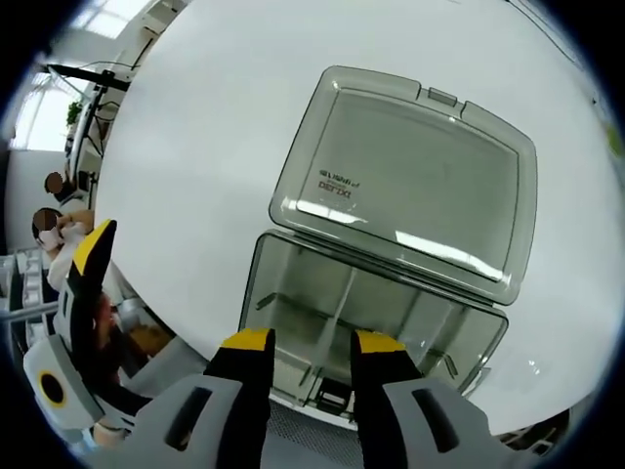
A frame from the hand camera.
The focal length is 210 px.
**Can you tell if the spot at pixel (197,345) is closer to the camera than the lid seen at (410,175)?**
No

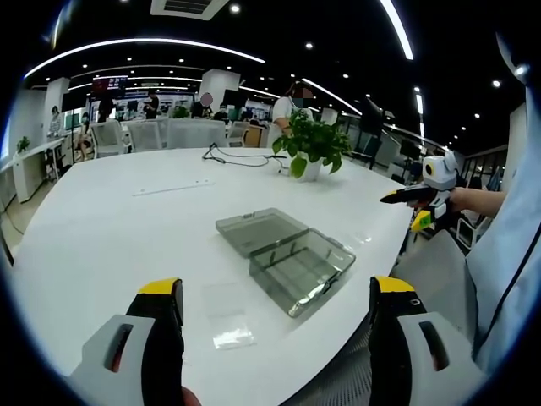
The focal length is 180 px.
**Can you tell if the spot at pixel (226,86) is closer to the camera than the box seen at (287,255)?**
No

